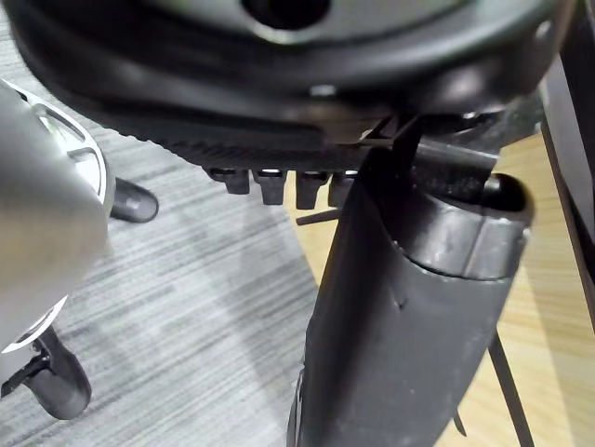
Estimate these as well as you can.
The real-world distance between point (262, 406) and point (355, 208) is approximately 74.4 centimetres.
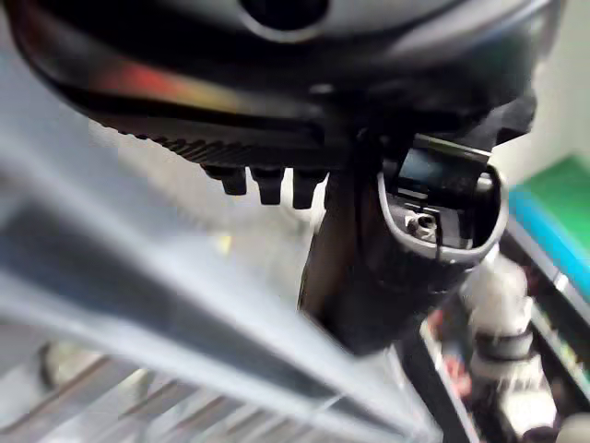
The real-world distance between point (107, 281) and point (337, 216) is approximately 6.3 centimetres.
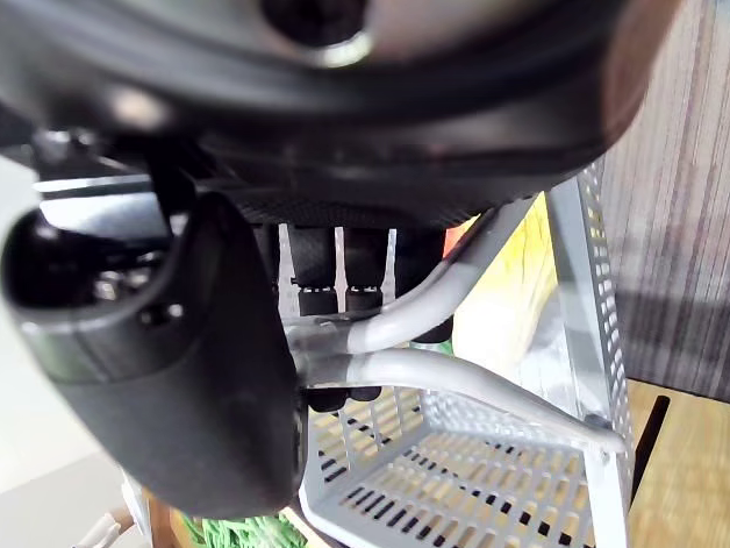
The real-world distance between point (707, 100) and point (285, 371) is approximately 79.8 centimetres.
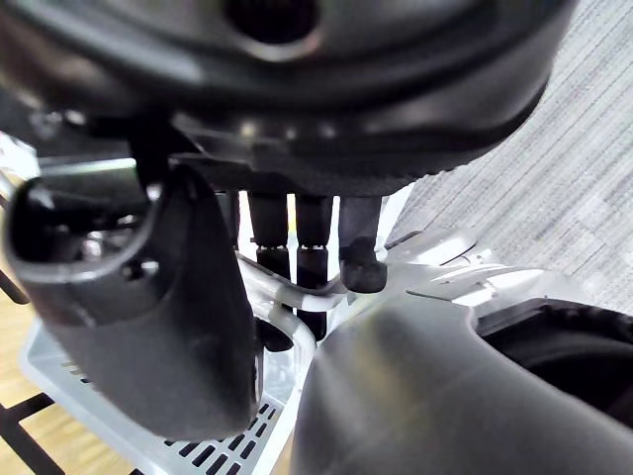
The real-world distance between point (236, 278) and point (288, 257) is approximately 6.9 centimetres.
